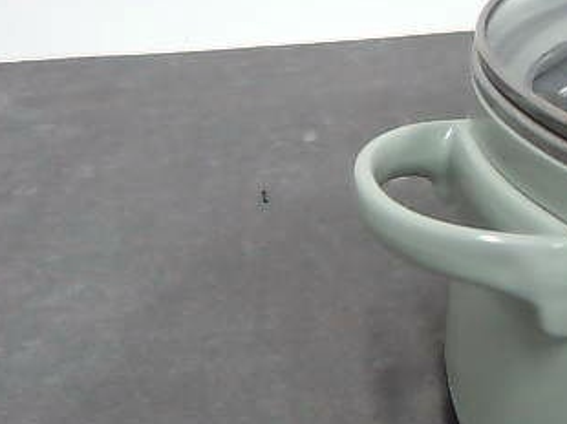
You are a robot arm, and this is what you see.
How much distance lies between the dark grey tabletop at 57,322 and pixel 514,348, point to point? Answer in a sentence.
I get 24.1 centimeters.
Is pixel 326,57 nearer to the point the photo was taken from than the dark grey tabletop at 57,322?
No.
Are the camera and pixel 19,167 separated by more than 100 centimeters?
No.
Is it the case that pixel 514,348 lies farther from the camera than pixel 267,324?
No.
Say the depth of pixel 136,83. Answer in a sentence.
The camera is 68.2 centimeters from pixel 136,83.
camera to pixel 214,344 distance pls
Tell me briefly.
About 35.9 centimeters from the camera.
Where along the depth axis is pixel 333,287, counting from the camera? Tell me briefly.
Maybe 39.1 centimeters.
